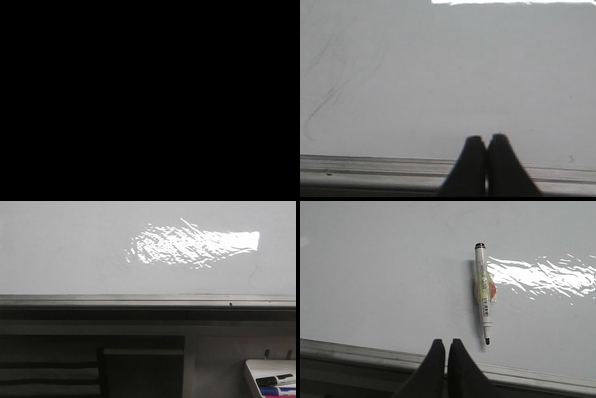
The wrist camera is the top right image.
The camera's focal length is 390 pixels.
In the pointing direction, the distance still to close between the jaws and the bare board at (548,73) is 155 millimeters.
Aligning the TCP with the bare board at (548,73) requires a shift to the right.
